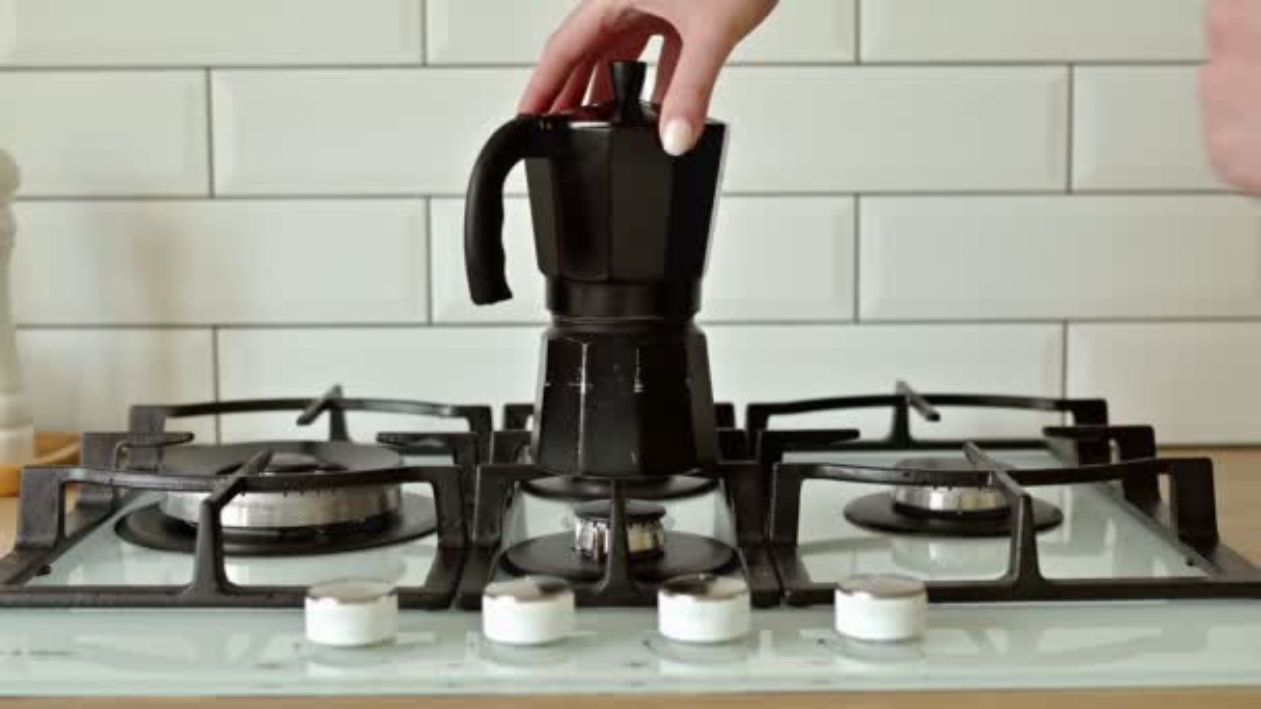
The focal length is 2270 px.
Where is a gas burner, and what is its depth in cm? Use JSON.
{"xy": [285, 508], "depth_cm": 102.2}
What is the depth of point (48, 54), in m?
1.29
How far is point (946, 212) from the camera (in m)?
1.31
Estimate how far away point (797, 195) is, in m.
1.31
